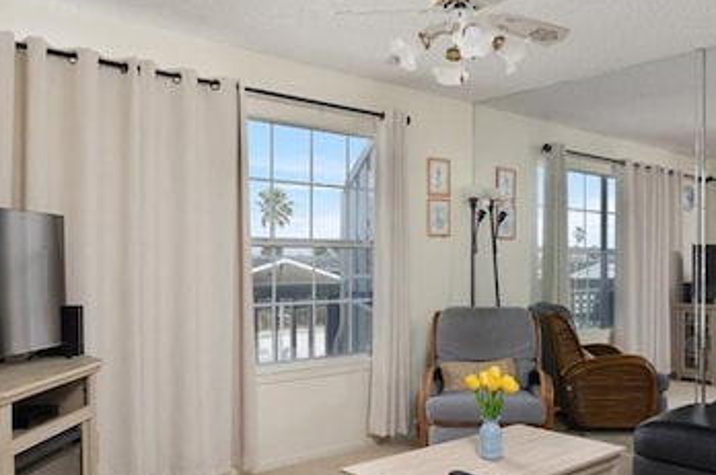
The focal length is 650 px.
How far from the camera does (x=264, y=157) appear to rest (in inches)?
162

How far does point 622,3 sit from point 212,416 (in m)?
3.03

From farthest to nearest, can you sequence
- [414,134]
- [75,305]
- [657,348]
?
1. [414,134]
2. [657,348]
3. [75,305]

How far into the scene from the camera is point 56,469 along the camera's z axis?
265cm

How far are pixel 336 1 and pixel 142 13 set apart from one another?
101cm

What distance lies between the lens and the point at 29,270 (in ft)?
9.34

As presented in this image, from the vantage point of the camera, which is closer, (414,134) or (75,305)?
(75,305)

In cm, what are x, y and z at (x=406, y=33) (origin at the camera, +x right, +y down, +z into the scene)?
(27, -110, 357)

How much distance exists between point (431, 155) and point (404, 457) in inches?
108

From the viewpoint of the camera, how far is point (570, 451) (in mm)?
2665

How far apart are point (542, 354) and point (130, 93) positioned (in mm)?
3199

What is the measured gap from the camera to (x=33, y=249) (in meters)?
2.89

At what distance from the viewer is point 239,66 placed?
3.98m

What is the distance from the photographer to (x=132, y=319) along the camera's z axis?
3433 mm

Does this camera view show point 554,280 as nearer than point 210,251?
No

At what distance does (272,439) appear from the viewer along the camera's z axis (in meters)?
4.02

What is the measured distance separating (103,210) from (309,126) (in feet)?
4.75

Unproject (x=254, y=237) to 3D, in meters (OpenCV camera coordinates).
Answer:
(-0.63, 0.01, 4.06)

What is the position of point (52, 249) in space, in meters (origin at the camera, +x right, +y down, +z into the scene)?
(-1.36, 0.06, 3.04)

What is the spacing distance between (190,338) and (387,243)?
148cm

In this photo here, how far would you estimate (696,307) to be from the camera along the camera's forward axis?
12.6 feet

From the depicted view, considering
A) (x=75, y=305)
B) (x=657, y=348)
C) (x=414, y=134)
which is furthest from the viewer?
(x=414, y=134)

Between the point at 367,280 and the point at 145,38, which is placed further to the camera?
the point at 367,280
